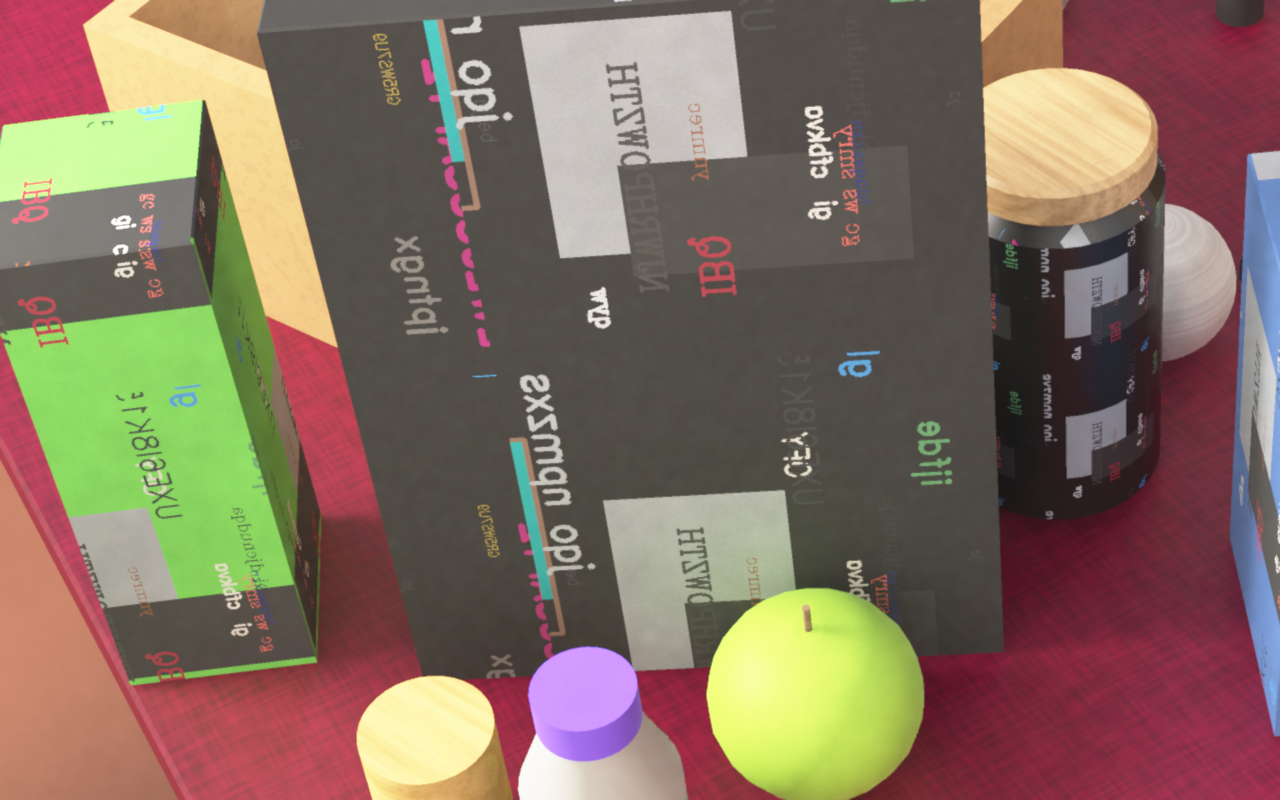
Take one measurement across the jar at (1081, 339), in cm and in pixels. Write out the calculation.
Physical size ≈ 15.6 cm
Endpoints: (1072, 69), (1088, 515)
Size in the image = √((1088 − 1072)² + (515 − 69)²) = 446 px
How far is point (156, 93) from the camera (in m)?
1.033
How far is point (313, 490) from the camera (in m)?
0.993
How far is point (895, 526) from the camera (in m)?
0.881
